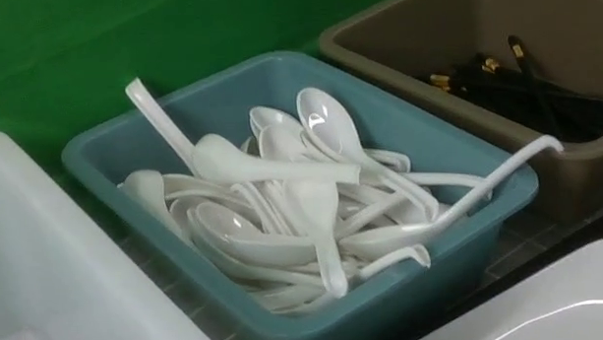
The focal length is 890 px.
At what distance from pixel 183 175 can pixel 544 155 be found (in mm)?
269

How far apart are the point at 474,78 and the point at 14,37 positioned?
42.4 cm

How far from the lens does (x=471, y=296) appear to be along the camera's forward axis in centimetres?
61.4

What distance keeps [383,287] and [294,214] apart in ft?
0.439

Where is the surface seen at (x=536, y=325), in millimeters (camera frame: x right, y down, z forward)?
(157, 104, 584)

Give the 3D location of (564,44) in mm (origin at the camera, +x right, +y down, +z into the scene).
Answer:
(241, -114, 827)

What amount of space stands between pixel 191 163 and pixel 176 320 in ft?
0.942

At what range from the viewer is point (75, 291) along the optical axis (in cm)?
52.0

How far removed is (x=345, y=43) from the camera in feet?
2.623

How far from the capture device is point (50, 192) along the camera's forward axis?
1.781ft

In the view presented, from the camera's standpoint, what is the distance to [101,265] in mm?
478

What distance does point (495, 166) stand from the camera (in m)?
0.613

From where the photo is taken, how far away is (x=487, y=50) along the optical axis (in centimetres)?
90.5

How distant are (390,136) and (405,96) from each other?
0.129ft

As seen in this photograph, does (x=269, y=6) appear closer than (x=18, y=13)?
No

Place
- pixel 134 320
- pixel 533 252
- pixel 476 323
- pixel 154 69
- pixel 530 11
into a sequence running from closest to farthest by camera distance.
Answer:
pixel 134 320, pixel 476 323, pixel 533 252, pixel 154 69, pixel 530 11

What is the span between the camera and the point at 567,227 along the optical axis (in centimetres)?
67.0

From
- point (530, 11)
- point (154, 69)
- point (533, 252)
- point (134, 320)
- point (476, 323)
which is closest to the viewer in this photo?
point (134, 320)

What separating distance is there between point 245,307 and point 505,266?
220 mm

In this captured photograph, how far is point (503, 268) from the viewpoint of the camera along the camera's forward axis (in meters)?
0.642

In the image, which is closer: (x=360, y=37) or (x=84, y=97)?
(x=84, y=97)

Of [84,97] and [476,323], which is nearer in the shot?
[476,323]

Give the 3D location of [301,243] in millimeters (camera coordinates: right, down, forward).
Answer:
(0, 50, 597)
